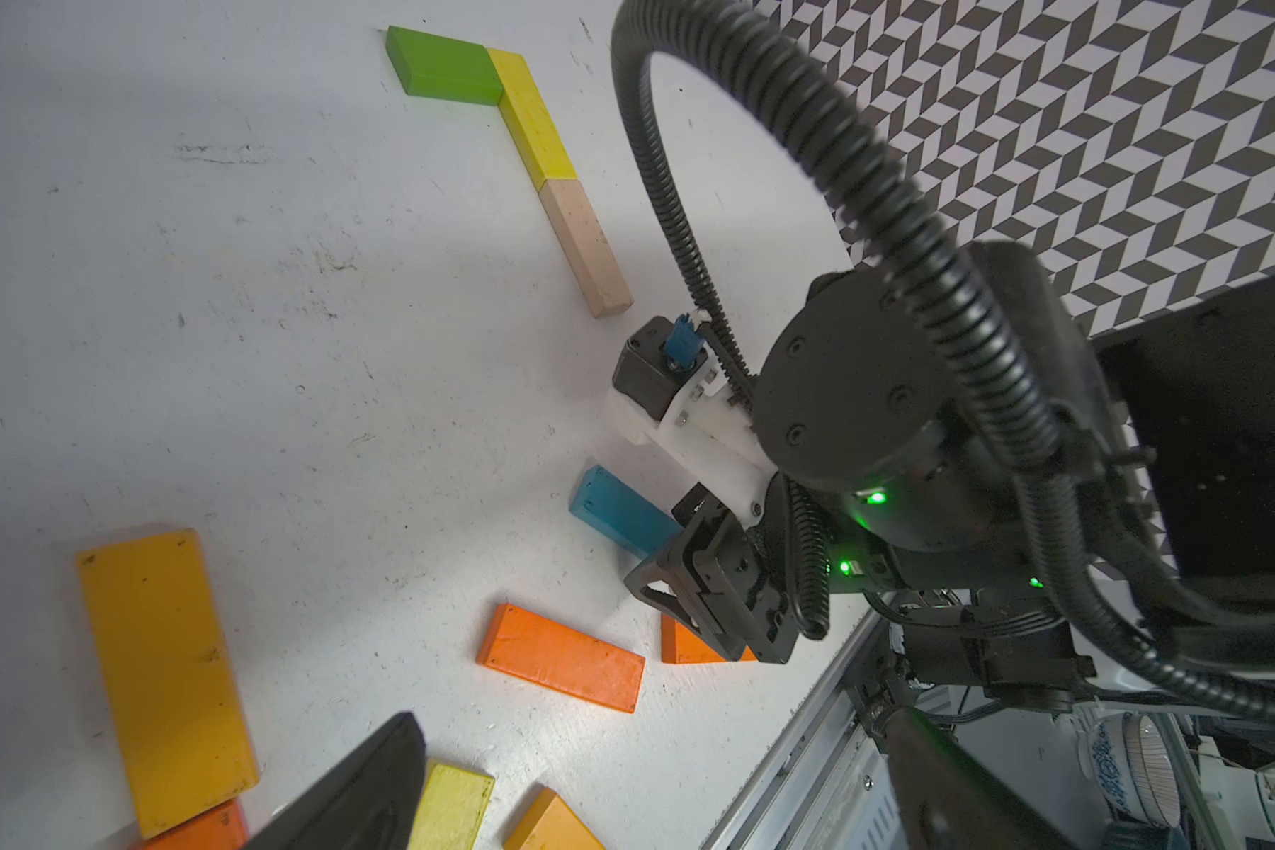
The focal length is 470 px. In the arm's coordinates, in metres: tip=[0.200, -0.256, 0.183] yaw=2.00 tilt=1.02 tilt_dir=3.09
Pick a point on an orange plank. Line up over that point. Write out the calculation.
Orange plank: pixel (531, 647)
Spot straight below the gripper: (423, 688)
Offset right in the image ≈ 0.046 m
Offset up in the image ≈ 0.016 m
Image right, in the arm's axes = (cos(yaw), sin(yaw)) = (cos(2.00), sin(2.00)) = (-0.416, 0.909)
Image up, in the arm's axes = (-sin(yaw), cos(yaw)) = (-0.909, -0.416)
Move = offset right × image right + offset up × image up = 0.046 × (-0.416, 0.909) + 0.016 × (-0.909, -0.416) = (-0.034, 0.035) m
Goal = tip + move = (0.200, -0.256) + (-0.034, 0.035) = (0.166, -0.221) m
Distance to move = √((-0.034)² + 0.035²) = 0.049 m
Already lined up (within 0.02 m)? 0.049 ≥ 0.02, so no
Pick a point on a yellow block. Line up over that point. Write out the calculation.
Yellow block: pixel (149, 597)
Spot straight below the gripper: (423, 688)
Offset right in the image ≈ -0.098 m
Offset up in the image ≈ 0.031 m
Image right, in the arm's axes = (cos(yaw), sin(yaw)) = (cos(2.00), sin(2.00)) = (-0.416, 0.909)
Image up, in the arm's axes = (-sin(yaw), cos(yaw)) = (-0.909, -0.416)
Move = offset right × image right + offset up × image up = -0.098 × (-0.416, 0.909) + 0.031 × (-0.909, -0.416) = (0.013, -0.102) m
Goal = tip + move = (0.200, -0.256) + (0.013, -0.102) = (0.213, -0.358) m
Distance to move = √(0.013² + (-0.102)²) = 0.103 m
Already lined up (within 0.02 m)? 0.103 ≥ 0.02, so no
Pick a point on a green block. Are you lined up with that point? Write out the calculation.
Green block: pixel (441, 66)
Spot straight below the gripper: (423, 688)
Offset right in the image ≈ -0.046 m, after correcting for the viewing angle (in raw pixels, the point is right of the landing spot)
Offset up in the image ≈ 0.328 m
Image right, in the arm's axes = (cos(yaw), sin(yaw)) = (cos(2.00), sin(2.00)) = (-0.416, 0.909)
Image up, in the arm's axes = (-sin(yaw), cos(yaw)) = (-0.909, -0.416)
Move = offset right × image right + offset up × image up = -0.046 × (-0.416, 0.909) + 0.328 × (-0.909, -0.416) = (-0.279, -0.178) m
Goal = tip + move = (0.200, -0.256) + (-0.279, -0.178) = (-0.079, -0.434) m
Distance to move = √((-0.279)² + (-0.178)²) = 0.331 m
Lined up (within 0.02 m)? 0.331 ≥ 0.02, so no
